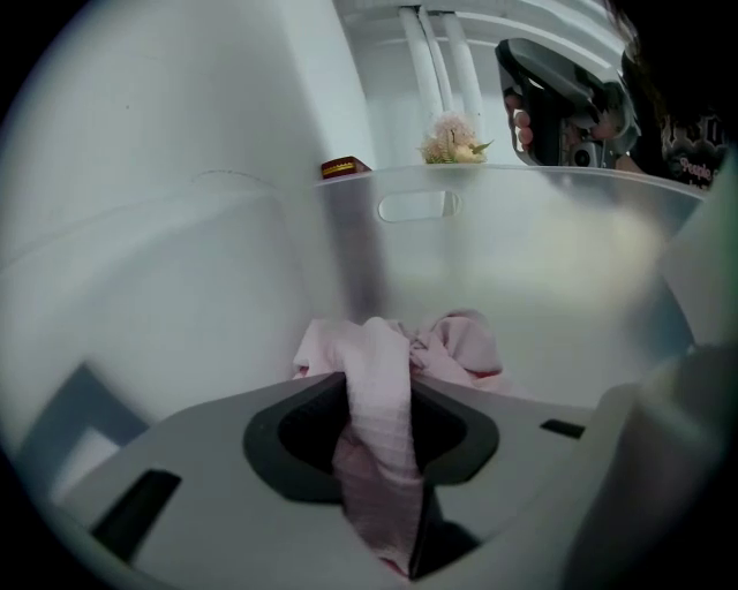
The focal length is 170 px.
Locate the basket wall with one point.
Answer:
(532, 277)

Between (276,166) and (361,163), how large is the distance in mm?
156

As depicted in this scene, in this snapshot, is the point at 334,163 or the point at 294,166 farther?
the point at 334,163

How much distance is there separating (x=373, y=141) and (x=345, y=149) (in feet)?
2.016

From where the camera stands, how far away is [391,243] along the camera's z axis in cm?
18.0

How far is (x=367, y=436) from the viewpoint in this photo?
74 millimetres

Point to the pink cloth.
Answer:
(381, 391)

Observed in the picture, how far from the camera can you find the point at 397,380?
82mm

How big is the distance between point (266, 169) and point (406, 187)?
0.437 feet

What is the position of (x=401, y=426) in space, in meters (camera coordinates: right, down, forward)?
(0.016, 0.068, 0.073)

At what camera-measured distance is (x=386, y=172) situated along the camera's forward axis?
0.143 meters

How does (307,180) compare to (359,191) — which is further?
(307,180)

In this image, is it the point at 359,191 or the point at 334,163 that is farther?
the point at 334,163

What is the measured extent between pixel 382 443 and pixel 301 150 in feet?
0.961

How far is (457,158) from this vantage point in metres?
0.227

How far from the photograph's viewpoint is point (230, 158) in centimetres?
8.8

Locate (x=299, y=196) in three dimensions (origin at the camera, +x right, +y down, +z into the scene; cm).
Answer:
(-7.5, -10.3, 16.6)

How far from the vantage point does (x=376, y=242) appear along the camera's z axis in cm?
18.1

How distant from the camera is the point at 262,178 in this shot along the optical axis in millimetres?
126
